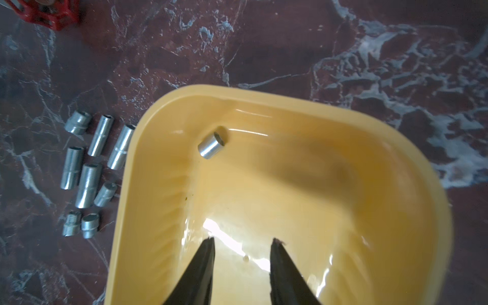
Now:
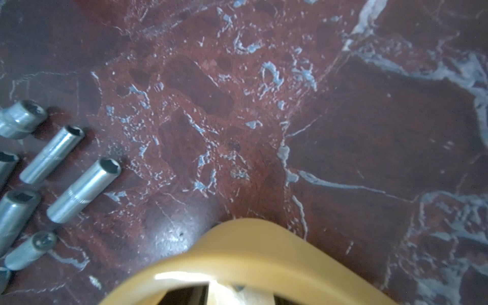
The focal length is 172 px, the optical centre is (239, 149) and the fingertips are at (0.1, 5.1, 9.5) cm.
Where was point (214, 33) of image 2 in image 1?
[167, 24]
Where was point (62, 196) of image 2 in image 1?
[112, 152]
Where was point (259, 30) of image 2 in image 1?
[191, 10]
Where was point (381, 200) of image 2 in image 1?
[290, 80]
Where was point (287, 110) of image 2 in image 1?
[220, 51]
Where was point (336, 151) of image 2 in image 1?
[255, 62]
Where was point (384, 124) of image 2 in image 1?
[278, 32]
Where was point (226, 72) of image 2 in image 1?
[180, 44]
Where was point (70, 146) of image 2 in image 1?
[109, 126]
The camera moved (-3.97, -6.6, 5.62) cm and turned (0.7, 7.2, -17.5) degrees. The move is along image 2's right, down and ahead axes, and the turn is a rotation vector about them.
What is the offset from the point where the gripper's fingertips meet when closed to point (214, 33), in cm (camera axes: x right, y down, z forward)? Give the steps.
Match in image 1: (167, 24)
Lens distortion: small, but non-square pixels can throw off triangulation
Estimated depth ≈ 11.2 cm
Right of the camera ≈ -1.6 cm
Down from the camera ≈ -7.1 cm
From the fingertips = (right, down, depth) - fingertips = (-1.6, -7.1, 11.2) - (0.1, 5.1, 9.5) = (-1.7, -12.2, 1.7) cm
If I closed now, would that point be between the fingertips? no
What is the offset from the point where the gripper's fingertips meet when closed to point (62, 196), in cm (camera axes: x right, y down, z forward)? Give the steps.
Match in image 1: (112, 152)
Lens distortion: small
Without the rotation = (112, 152) rotated by (-0.7, -7.2, 17.5) degrees = (81, 108)
Disparity in y = 108 - 196 = -88 px
Pixels from centre = 108 - 149 = -41 px
Depth = (focal length * move down - pixels from centre * move ahead) / disparity = (172 * (-6.6) - (-41) * 5.62) / (-88) = (-1135.2 - (-230.42)) / (-88) = -904.78 / (-88) = 10.3 cm
Right of the camera ≈ -10.7 cm
Down from the camera ≈ 2.6 cm
From the fingertips = (right, down, depth) - fingertips = (-10.7, 2.6, 10.3) - (0.1, 5.1, 9.5) = (-10.8, -2.5, 0.8) cm
If I closed now, would that point be between the fingertips? no
